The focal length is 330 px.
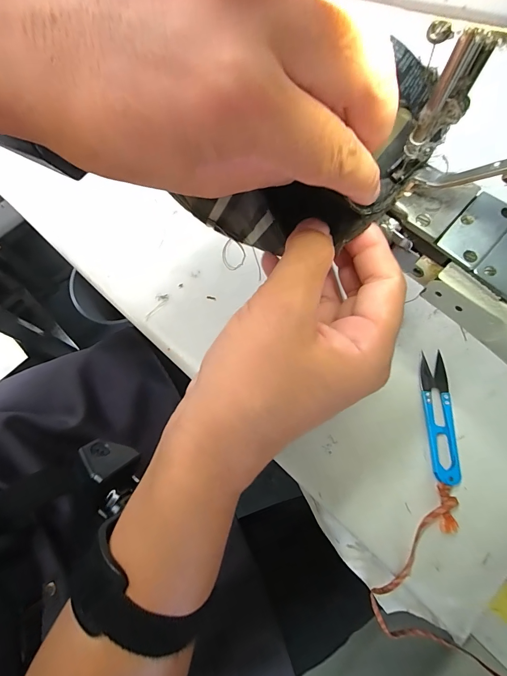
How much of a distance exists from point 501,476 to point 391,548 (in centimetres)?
10.0

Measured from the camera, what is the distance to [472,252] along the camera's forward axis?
0.529 feet

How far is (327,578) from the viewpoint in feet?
1.283

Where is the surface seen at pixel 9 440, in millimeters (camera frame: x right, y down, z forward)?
(-250, 105, 338)

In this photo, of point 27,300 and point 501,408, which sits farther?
point 27,300

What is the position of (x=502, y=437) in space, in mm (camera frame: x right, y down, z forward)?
(195, 78, 258)

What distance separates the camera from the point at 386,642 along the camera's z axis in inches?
19.85

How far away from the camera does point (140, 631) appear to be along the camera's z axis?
0.148 metres

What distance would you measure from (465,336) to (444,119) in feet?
0.655

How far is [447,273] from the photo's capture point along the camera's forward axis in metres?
0.169

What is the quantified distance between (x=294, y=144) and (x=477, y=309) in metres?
0.129

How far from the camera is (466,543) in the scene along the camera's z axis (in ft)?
0.774

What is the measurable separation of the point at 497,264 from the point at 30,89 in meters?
0.200

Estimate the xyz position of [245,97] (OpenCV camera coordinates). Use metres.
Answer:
(-0.002, -0.064, 0.088)

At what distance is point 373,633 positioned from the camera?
53.5 cm

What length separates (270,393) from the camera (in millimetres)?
128

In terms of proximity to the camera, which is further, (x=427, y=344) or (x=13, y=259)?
(x=13, y=259)

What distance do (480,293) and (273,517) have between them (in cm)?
45.1

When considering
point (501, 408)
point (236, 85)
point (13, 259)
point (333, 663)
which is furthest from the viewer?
point (13, 259)

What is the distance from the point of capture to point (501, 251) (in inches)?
6.33

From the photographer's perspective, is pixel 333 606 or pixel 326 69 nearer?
pixel 326 69

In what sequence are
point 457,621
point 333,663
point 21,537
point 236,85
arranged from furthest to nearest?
point 333,663 → point 21,537 → point 457,621 → point 236,85

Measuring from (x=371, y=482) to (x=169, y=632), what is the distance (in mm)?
169
